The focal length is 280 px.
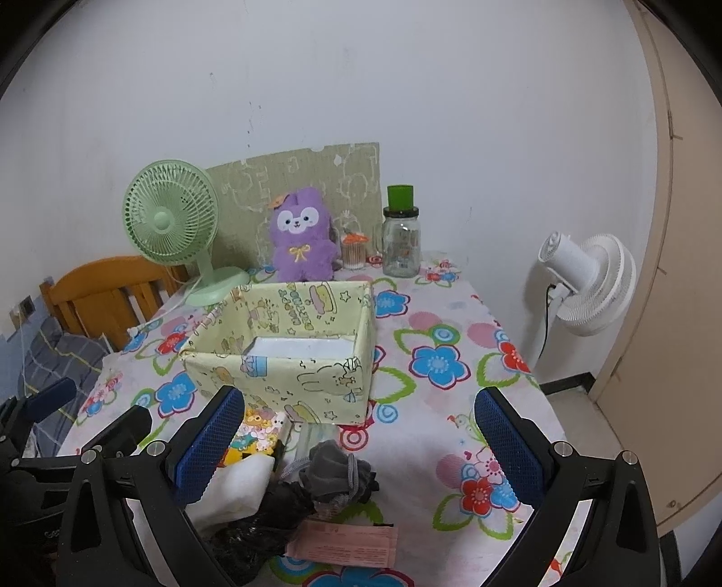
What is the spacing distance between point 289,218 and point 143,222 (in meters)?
0.30

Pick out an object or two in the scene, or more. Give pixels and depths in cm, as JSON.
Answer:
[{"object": "flat pink paper slip", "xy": [348, 544], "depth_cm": 16.2}]

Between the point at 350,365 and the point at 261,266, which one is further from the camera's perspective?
the point at 261,266

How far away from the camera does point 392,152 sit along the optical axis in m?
0.56

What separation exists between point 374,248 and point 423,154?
259 mm

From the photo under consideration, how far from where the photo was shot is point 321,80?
0.46 metres

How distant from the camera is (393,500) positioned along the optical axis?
0.20m

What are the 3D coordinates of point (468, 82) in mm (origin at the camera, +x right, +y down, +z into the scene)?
(257, -532, 453)

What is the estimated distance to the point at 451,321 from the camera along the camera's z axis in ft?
1.39

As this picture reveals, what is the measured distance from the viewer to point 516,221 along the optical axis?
2.083 ft

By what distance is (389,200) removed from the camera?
507 millimetres

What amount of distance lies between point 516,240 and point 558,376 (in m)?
0.77

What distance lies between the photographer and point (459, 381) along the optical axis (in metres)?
0.32

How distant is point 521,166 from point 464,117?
0.20 m

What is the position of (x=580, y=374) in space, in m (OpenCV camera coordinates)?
(1.067, 0.313, 1.001)

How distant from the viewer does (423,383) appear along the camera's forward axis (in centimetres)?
32.0

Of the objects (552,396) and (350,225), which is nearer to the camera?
(350,225)

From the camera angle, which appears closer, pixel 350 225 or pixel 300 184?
pixel 300 184
